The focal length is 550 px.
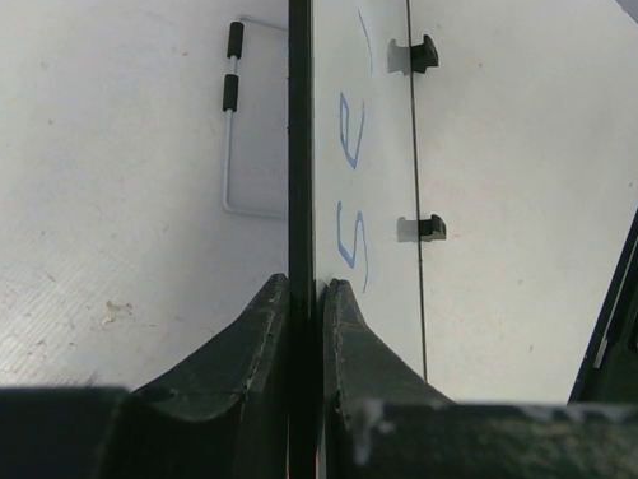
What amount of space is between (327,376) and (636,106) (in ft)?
2.08

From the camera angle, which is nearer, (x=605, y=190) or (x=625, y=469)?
(x=625, y=469)

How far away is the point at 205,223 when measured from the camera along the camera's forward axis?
0.38 meters

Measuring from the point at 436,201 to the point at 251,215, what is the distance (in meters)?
0.16

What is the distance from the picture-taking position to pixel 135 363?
0.34m

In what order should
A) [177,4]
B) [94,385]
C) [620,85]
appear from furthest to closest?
[620,85], [177,4], [94,385]

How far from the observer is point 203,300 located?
36.8 centimetres

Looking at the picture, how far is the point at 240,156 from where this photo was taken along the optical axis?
15.60 inches

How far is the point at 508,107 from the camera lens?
0.51m

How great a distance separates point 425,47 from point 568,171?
0.20 m

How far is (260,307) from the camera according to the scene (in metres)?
0.12

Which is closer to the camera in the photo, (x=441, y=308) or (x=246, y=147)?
(x=246, y=147)

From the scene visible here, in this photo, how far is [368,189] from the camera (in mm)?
207

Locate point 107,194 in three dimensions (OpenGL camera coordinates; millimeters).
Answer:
(-136, 29, -355)

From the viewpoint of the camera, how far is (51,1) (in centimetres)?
36.2

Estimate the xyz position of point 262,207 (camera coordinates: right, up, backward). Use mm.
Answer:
(-40, 23, -396)

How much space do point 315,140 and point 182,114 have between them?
272 millimetres
